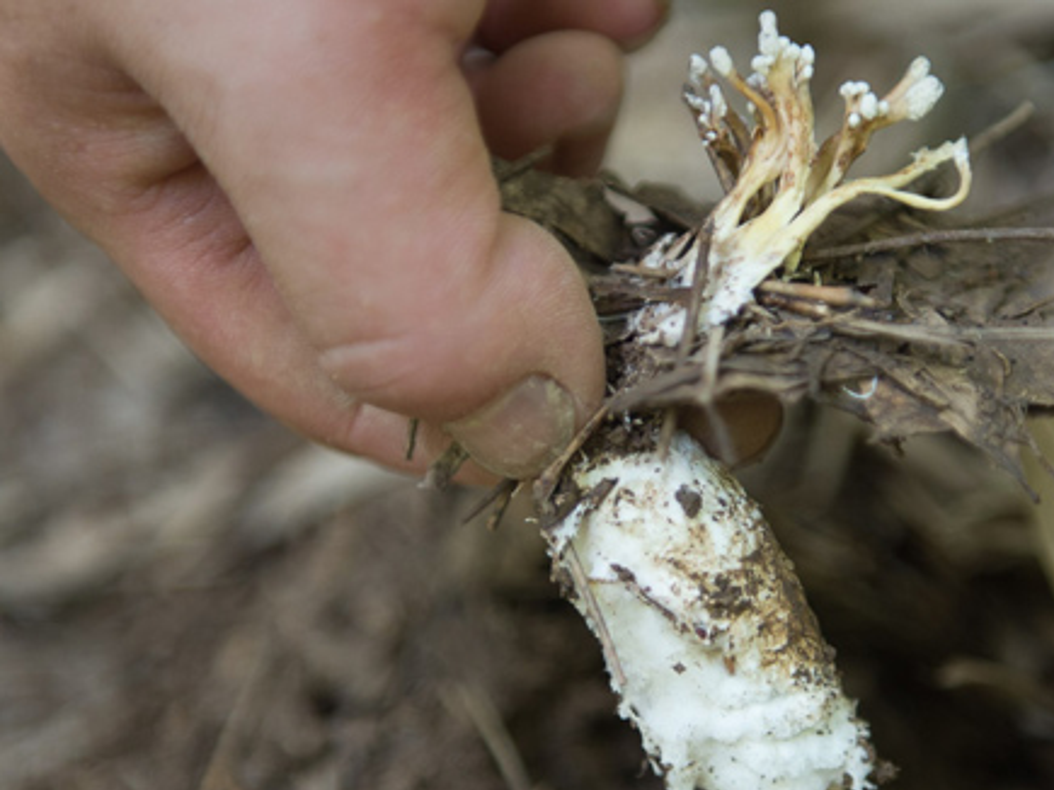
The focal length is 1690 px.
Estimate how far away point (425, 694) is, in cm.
19.7
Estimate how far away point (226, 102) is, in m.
0.13
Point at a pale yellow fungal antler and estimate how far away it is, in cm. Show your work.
Position in the image: (793, 161)
Endpoints: (684, 260), (924, 59)
Apparent size = sqrt((924 - 684)**2 + (260 - 59)**2) = 313 px
Actual size ~ 2.8 cm
Distance = focal length * actual size / apparent size = 1690 * 2.8 / 313 = 15.1 cm
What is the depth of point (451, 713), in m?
0.19
